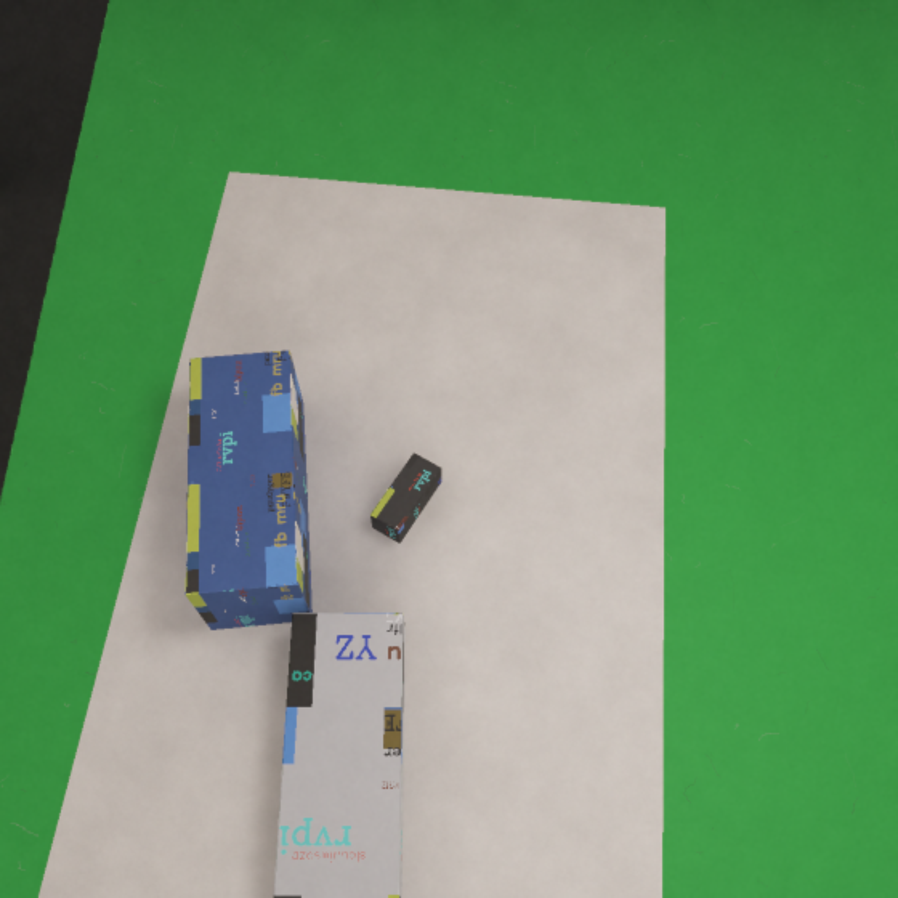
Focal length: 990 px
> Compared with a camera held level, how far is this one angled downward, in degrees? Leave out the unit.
63
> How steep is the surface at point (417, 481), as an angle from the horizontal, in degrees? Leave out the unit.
1
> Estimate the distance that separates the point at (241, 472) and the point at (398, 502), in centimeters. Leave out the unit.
11.7
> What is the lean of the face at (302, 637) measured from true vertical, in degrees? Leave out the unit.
90
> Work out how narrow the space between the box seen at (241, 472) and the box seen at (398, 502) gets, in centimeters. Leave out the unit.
4.7
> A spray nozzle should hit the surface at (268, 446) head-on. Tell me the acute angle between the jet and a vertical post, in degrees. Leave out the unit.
0
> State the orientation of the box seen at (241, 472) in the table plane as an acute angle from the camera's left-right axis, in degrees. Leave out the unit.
84
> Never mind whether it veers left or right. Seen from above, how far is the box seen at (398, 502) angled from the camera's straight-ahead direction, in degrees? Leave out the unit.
31
